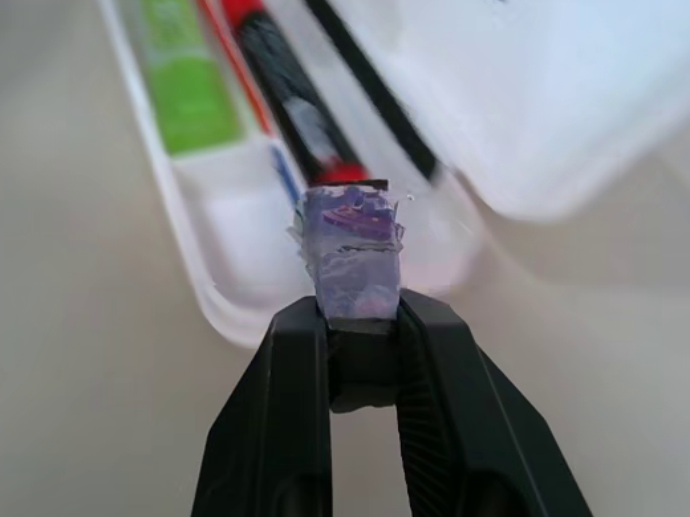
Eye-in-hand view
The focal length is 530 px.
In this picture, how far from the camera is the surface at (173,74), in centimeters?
20.0 cm or so.
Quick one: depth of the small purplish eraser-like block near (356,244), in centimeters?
The small purplish eraser-like block near (356,244) sits about 9.4 cm away.
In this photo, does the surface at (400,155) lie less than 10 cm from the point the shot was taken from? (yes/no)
No
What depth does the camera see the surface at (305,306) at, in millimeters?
The camera is 94 mm from the surface at (305,306).
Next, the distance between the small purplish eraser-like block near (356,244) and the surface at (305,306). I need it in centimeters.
1.4 cm
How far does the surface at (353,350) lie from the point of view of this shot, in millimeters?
Its depth is about 86 mm.
